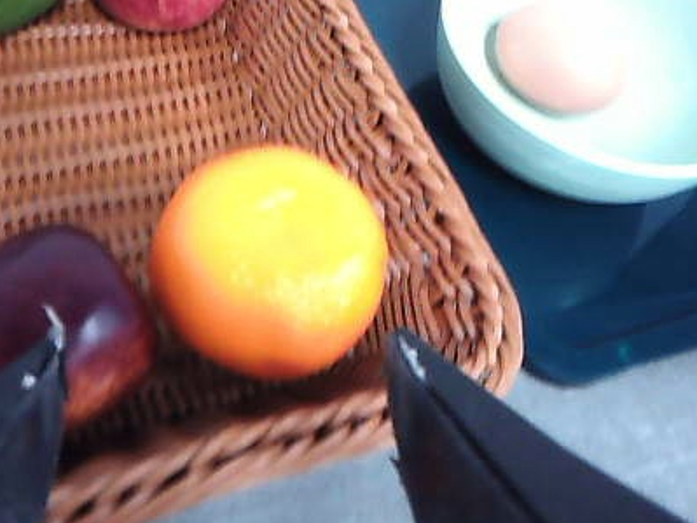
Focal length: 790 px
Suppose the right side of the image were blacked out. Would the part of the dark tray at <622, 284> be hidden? yes
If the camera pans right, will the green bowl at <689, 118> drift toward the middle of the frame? yes
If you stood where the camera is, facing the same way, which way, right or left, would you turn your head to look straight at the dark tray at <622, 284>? right
